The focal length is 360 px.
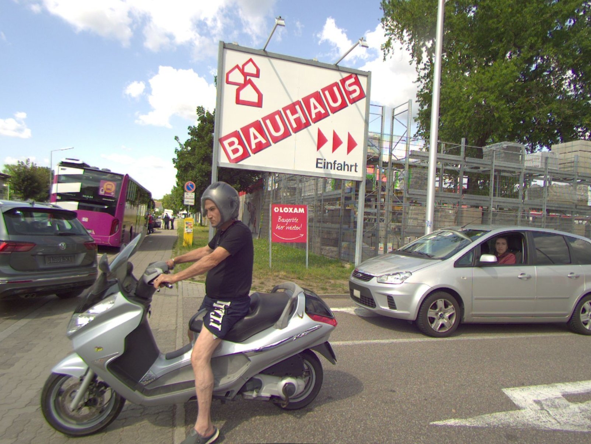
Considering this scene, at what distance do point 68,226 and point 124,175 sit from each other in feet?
29.1

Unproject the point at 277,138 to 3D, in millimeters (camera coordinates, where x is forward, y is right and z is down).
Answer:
(9439, -479, -2067)

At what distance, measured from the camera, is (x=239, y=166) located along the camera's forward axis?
29.9 ft

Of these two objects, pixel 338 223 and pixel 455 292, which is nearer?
pixel 455 292

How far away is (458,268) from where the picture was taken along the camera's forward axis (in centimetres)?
514

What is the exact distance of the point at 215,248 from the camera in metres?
2.36

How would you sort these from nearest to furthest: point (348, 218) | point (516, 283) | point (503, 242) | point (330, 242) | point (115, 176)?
point (516, 283) → point (503, 242) → point (348, 218) → point (330, 242) → point (115, 176)

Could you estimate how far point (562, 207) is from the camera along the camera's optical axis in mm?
14391

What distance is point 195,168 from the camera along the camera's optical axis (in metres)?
21.8

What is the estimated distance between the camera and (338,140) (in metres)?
10.0

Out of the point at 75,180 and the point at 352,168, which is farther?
the point at 75,180

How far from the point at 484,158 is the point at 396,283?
10.2m

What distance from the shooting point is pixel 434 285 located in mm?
5068

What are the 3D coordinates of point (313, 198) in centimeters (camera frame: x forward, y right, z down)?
(1486, 72, -92)

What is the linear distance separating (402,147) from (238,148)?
588 centimetres

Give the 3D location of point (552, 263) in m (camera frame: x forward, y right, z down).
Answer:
(5.59, 3.87, 0.60)

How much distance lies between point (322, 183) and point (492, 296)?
10856mm

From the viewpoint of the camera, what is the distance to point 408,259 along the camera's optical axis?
5613 mm

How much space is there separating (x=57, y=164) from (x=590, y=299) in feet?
51.0

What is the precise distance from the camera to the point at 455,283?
510 centimetres

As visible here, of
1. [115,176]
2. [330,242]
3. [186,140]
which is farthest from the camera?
[186,140]

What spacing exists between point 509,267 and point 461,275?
892 mm
